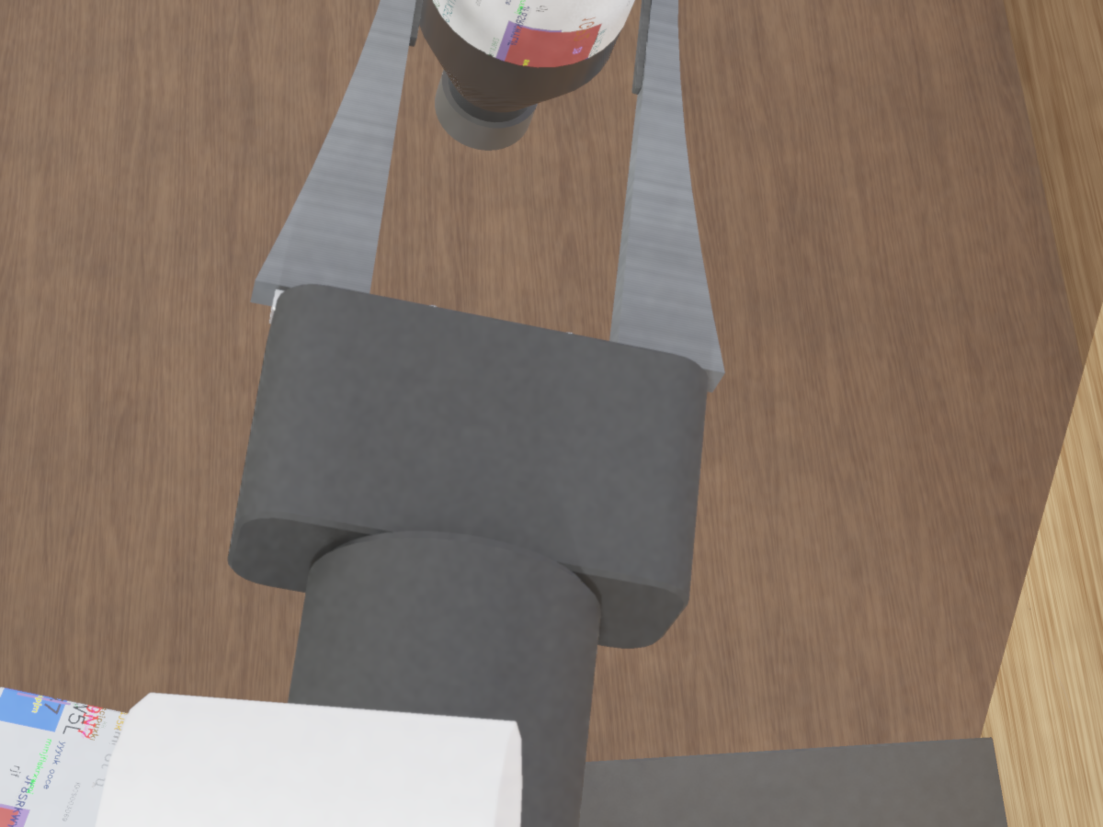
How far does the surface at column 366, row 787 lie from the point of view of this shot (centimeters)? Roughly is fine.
36 cm
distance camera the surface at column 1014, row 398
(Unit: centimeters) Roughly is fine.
180 cm
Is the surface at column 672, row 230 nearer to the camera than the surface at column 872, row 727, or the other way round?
the surface at column 672, row 230
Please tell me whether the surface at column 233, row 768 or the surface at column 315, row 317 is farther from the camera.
the surface at column 315, row 317
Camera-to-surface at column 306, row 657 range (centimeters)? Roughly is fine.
54 cm
